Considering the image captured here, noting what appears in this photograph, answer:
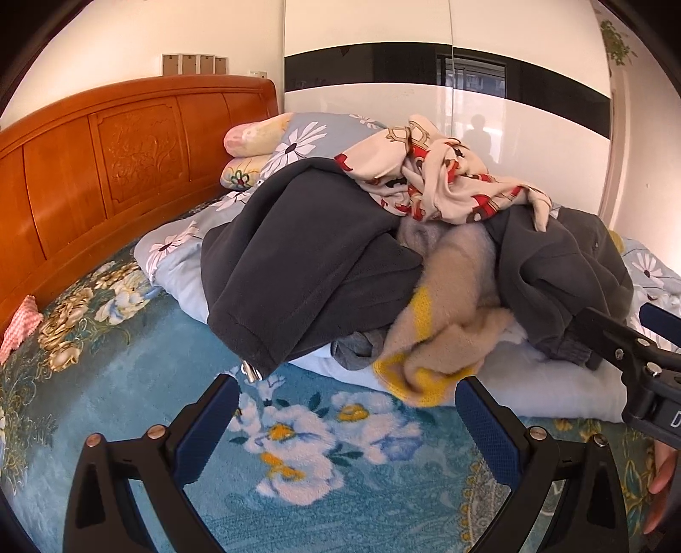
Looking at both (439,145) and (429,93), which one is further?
(429,93)

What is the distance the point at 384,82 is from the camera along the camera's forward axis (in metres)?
1.079

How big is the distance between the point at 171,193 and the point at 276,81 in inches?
39.76

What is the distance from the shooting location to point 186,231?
462 mm

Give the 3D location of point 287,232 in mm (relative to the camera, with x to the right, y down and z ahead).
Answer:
(-51, -61, 231)

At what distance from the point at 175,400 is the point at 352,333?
0.735 ft

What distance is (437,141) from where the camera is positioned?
0.212m

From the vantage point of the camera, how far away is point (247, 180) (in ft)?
2.821

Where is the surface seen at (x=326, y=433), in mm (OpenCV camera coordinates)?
(-16, 126, 223)

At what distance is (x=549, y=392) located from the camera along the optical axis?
19.0cm

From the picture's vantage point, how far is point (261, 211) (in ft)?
0.856

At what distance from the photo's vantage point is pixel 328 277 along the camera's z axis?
0.713 ft

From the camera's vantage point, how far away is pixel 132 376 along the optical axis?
0.260m

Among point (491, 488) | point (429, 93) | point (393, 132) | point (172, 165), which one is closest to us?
point (491, 488)

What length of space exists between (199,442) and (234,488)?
16.6cm

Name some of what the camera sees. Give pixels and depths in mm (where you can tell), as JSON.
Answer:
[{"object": "pink cloth", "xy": [18, 327]}, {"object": "dark navy fleece garment", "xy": [297, 264], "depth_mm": 215}, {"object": "teal floral blanket", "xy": [297, 446], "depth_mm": 212}, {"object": "dark grey sweatshirt", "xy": [566, 272], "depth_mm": 160}, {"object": "orange wooden headboard", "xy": [106, 161]}]

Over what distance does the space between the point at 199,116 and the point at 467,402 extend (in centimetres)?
114.6

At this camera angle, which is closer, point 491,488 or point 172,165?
point 491,488
